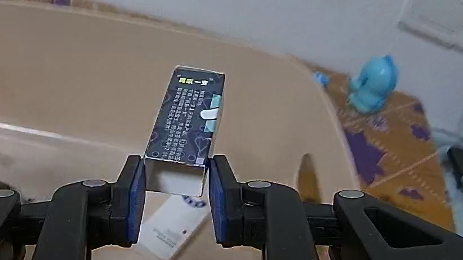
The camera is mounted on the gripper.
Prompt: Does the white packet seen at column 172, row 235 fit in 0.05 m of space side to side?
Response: Yes

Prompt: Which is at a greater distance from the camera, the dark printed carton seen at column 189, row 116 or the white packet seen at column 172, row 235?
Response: The farther one is the white packet.

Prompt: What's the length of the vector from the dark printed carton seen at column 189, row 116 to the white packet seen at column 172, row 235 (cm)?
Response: It's about 15.8 cm.

